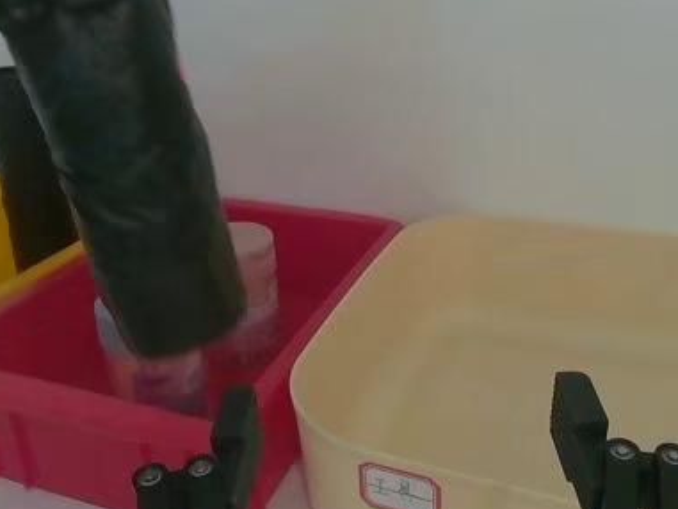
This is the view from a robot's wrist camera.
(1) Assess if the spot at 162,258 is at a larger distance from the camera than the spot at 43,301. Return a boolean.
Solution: False
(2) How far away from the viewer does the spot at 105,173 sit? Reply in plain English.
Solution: From the viewpoint of this photo, the spot at 105,173 is 209 millimeters away.
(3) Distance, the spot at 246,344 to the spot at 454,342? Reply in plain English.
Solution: Straight-line distance, the spot at 246,344 to the spot at 454,342: 134 millimeters.
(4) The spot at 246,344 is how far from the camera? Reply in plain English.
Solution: The spot at 246,344 is at a depth of 423 millimeters.
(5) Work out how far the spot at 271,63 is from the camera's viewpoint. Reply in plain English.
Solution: The spot at 271,63 has a depth from the camera of 481 millimeters.
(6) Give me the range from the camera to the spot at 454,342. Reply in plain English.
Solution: The spot at 454,342 appears at a camera distance of 455 millimeters.
